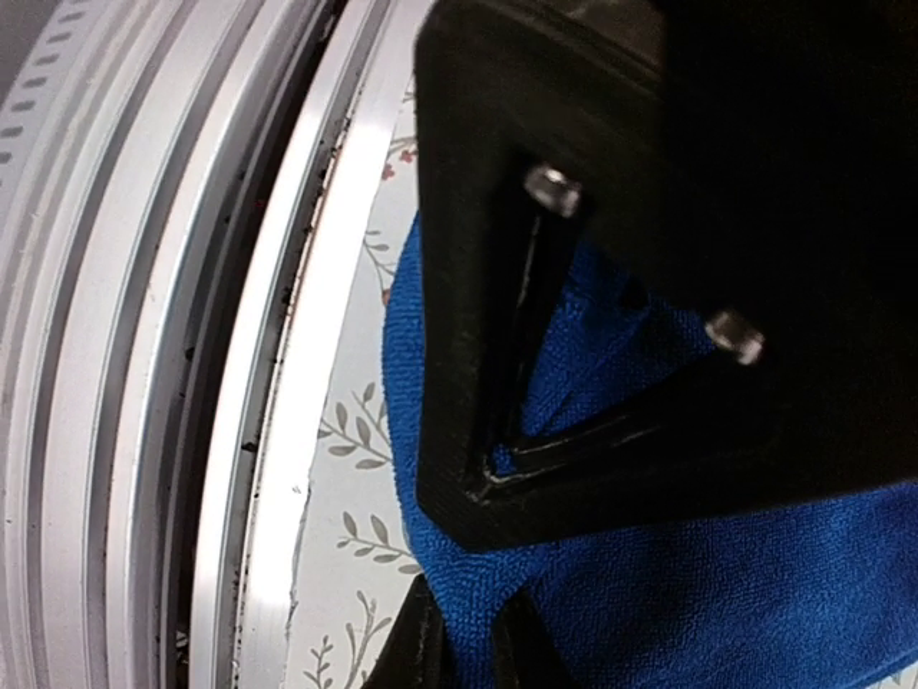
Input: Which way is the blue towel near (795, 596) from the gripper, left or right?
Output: Confirmed: right.
